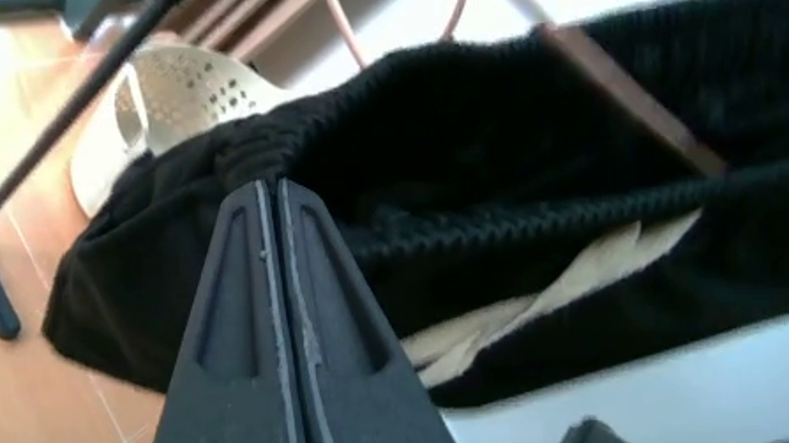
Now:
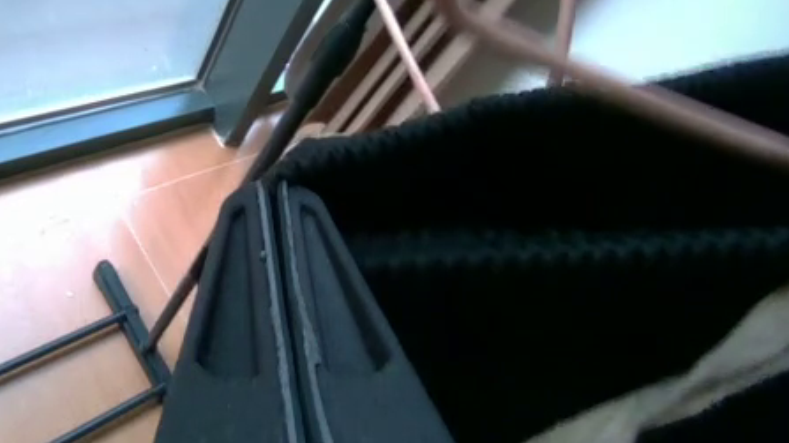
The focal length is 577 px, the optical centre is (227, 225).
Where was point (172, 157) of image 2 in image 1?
[12, 40]
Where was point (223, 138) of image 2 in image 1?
[71, 30]
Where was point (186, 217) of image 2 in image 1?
[21, 108]
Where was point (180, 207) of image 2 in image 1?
[17, 96]
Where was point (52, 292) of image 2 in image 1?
out of view
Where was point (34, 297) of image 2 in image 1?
out of view
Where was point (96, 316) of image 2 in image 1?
out of view
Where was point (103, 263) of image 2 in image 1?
out of view
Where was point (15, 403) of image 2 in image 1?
out of view
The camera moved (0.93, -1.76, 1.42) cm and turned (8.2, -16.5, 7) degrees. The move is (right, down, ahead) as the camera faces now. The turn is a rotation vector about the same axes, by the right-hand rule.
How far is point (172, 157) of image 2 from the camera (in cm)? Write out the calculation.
Same point in image 1: (12, 40)
Lens distortion: small
Corrected for the turn = (12, 40) rotated by (-8.2, 16.5, -7) degrees = (177, 152)
Disparity in x = 177 - 172 = 5 px, too small to triangulate
Depth by eye: about 146.0 cm
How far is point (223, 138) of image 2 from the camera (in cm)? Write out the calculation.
Same point in image 1: (71, 30)
Lens distortion: small
Corrected for the turn = (71, 30) rotated by (-8.2, 16.5, -7) degrees = (227, 133)
Disparity in y = 133 - 138 = -5 px, too small to triangulate
Depth by eye: about 155.8 cm
